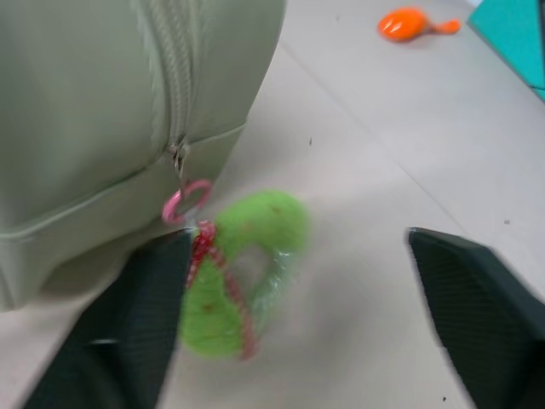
Check: the spot at pixel (423, 54) nearer than 600 millimetres to camera?
Yep.
Which of the spot at pixel (500, 292) and the spot at pixel (30, 287) is the camera farther from?
The spot at pixel (30, 287).
Say how far the spot at pixel (466, 250) is from the spot at pixel (500, 292).
13 millimetres.
Tell me the distance from the viewpoint to the spot at pixel (204, 101).
113 millimetres.
the depth at the spot at pixel (191, 122)?
114 millimetres.
Give me the range from the camera to the spot at pixel (466, 250).
77 millimetres.
camera to the spot at pixel (179, 101) distance pls
102 millimetres.
